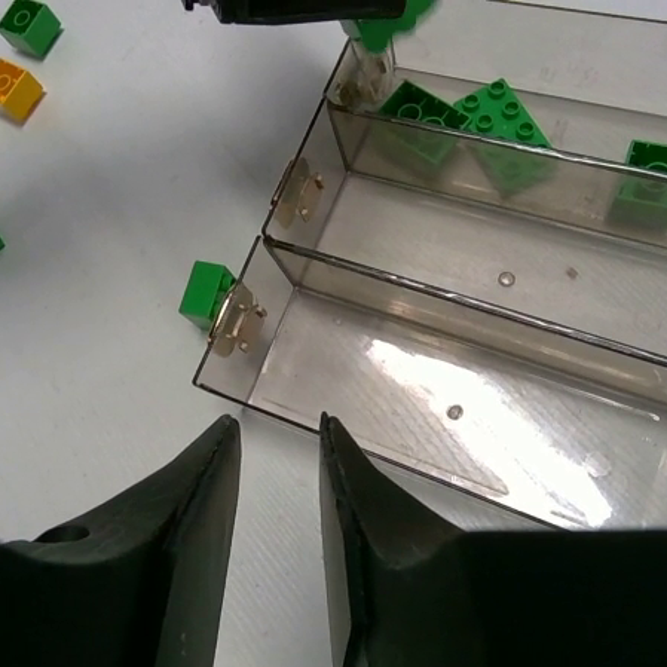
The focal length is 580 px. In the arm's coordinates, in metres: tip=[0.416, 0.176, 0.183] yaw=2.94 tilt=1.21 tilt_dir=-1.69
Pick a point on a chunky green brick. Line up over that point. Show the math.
Chunky green brick: pixel (211, 281)
Going straight down, the gripper lands at: (361, 492)
Error right in the picture: about -0.076 m
Error up in the picture: about 0.112 m
Picture right, in the arm's axes = (cos(yaw), sin(yaw)) = (cos(2.94), sin(2.94)) = (-0.980, 0.200)
Picture up, in the arm's axes = (-sin(yaw), cos(yaw)) = (-0.200, -0.980)
Move = error right * picture right + error up * picture up = -0.076 * (-0.980, 0.200) + 0.112 * (-0.200, -0.980) = (0.052, -0.125) m
New position = tip + move = (0.416, 0.176) + (0.052, -0.125) = (0.468, 0.051) m
Distance to move = sqrt(0.052^2 + (-0.125)^2) = 0.135 m
Lined up before the move (within 0.02 m)? 0.135 >= 0.02, so no
